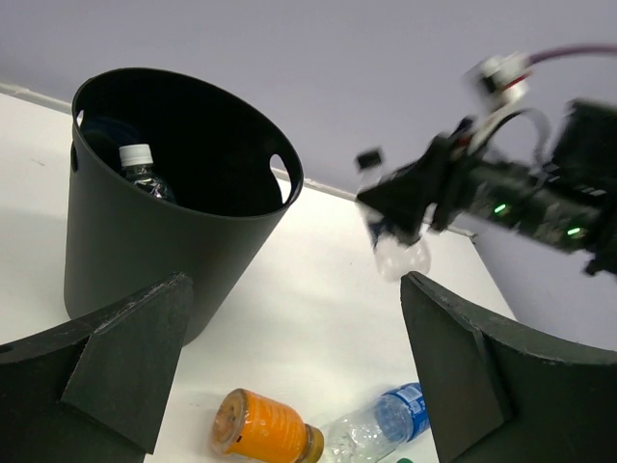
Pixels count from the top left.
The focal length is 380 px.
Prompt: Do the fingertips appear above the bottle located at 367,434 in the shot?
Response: Yes

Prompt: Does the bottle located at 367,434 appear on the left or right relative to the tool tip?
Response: Right

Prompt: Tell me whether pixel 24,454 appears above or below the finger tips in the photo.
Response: Below

